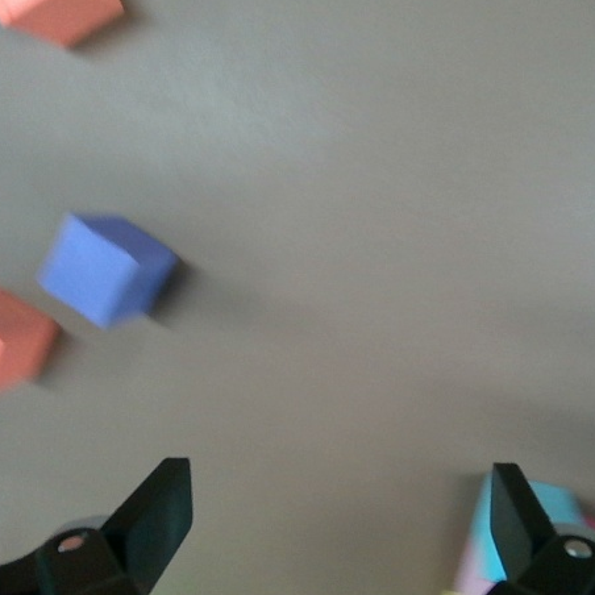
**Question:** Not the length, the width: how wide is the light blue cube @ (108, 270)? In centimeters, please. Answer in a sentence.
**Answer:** A gripper closing on the light blue cube @ (108, 270) needs an opening of about 8.8 cm.

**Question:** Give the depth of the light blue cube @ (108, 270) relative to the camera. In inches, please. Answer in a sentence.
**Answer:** The z-distance from the camera to the light blue cube @ (108, 270) is 14.7 in.

